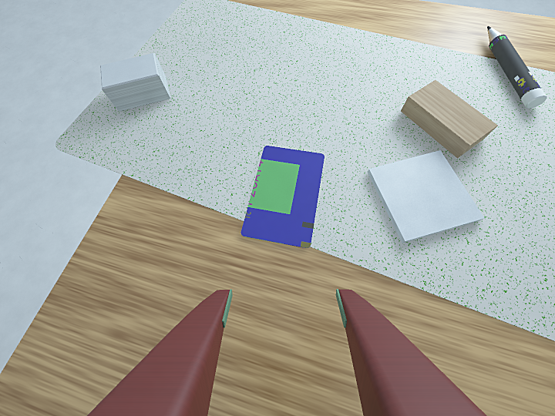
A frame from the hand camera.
> Let me know the depth of the marker at <516, 69>.
0.249 metres.
> depth from camera for the tile at <423, 196>
0.207 metres.
> how far the spot at pixel <2, 352> from the tile at <423, 196>
1.117 metres.
> Can you tell me whether the spot at pixel <441, 8> or the spot at pixel <308, 206> is closer to the camera?
The spot at pixel <308, 206>.
> distance camera the block at <447, 118>
0.221 metres.
> In terms of distance to the camera, which is greater: the card at <284, 196> or the spot at pixel <2, 352>?
The spot at pixel <2, 352>.
